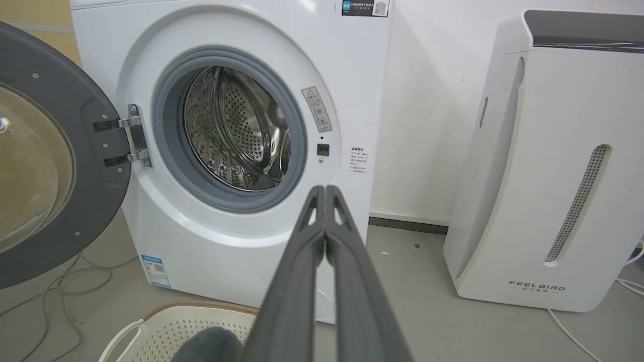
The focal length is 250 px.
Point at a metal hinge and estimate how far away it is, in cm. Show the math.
Position in the image: (131, 123)
Opposite edges: (127, 107), (138, 160)
Size in the image = √((138 - 127)² + (160 - 107)²) = 54 px
Physical size ≈ 11.3 cm
Depth = focal length · physical size / size in the image = 250 · 11.3 / 54 = 52.3 cm
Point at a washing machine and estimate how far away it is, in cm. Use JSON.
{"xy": [253, 131], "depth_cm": 87.9}
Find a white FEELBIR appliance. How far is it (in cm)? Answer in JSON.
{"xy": [546, 224], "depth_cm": 56.8}
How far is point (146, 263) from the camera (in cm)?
67.4
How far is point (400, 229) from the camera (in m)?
1.06
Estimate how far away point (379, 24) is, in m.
0.35
